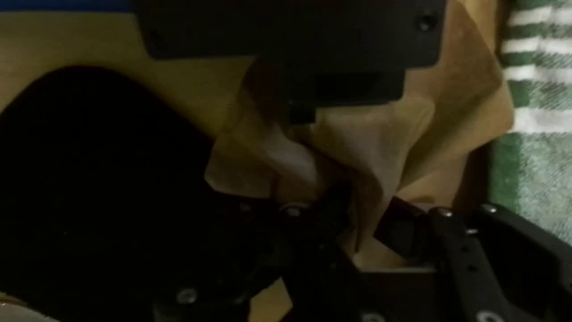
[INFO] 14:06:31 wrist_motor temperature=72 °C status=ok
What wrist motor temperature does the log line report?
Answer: 72 °C
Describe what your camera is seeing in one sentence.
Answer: A dim close-up shows black gripper parts around a crumpled brown sheet that looks like paper or thin cloth, with a green and white cloth on the right and a large dark shape on the left.
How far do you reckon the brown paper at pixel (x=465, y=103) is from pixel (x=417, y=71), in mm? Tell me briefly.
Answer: Just about 25 mm.
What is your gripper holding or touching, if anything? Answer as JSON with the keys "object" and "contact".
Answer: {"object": "crumpled brown sheet, like paper or thin cloth", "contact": true}
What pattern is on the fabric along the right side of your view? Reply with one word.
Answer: Striped
